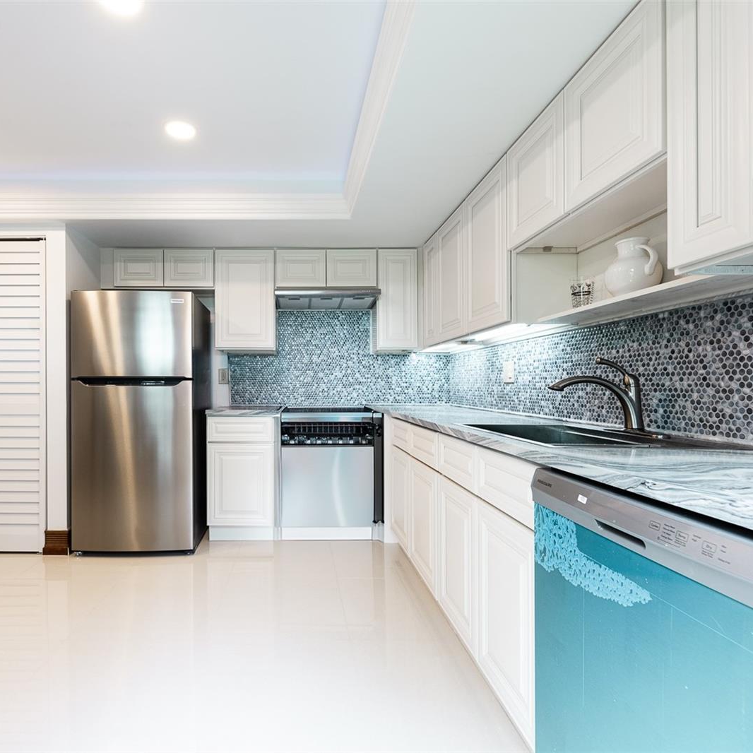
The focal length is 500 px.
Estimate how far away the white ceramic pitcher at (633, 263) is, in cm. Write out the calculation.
Endpoints: (603, 274), (663, 274)
Physical span ~ 19.4 cm
Apparent span = 663 - 603 = 60 px
Distance from the camera = focal length * physical span / apparent span = 500 * 19.4 / 60 = 161.7 cm
